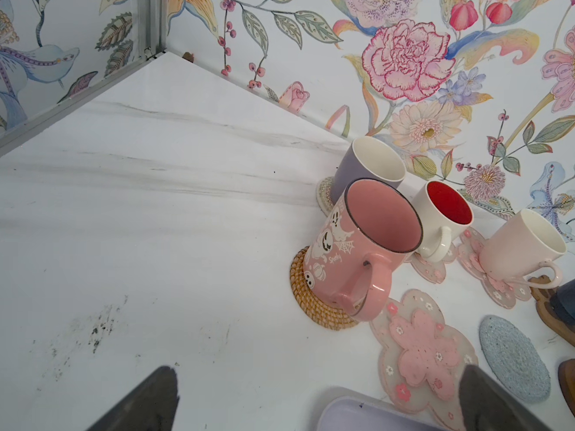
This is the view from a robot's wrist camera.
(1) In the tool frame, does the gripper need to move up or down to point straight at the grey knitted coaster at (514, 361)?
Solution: down
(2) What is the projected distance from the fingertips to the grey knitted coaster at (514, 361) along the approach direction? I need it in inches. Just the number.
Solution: 8.3
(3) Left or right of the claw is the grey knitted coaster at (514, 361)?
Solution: right
